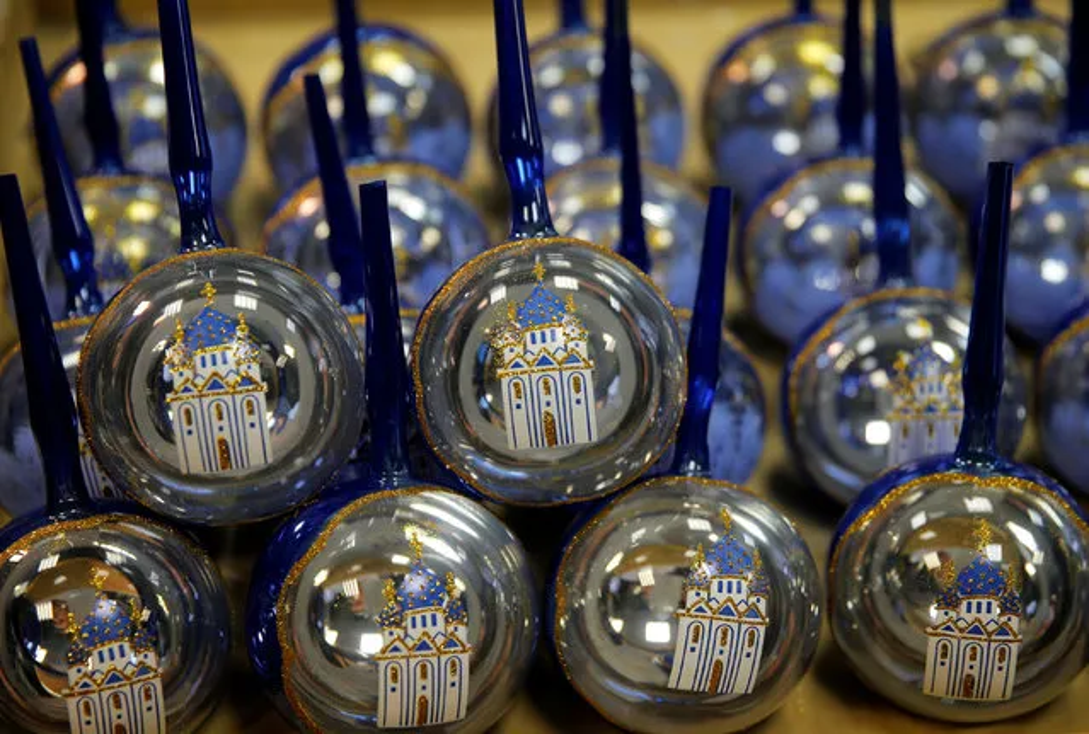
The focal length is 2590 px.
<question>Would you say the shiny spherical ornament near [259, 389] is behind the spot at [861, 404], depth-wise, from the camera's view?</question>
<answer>No.</answer>
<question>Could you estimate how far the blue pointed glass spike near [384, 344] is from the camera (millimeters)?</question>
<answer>Looks like 738 mm.</answer>
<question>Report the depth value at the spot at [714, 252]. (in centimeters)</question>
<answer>It's about 76.9 cm away.</answer>
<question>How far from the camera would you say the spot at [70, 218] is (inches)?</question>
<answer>Somewhere near 31.2 in.</answer>
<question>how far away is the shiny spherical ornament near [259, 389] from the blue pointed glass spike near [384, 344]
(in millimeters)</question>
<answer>I'd say 41 mm.</answer>
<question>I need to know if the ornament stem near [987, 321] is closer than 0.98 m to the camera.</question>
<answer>Yes.</answer>
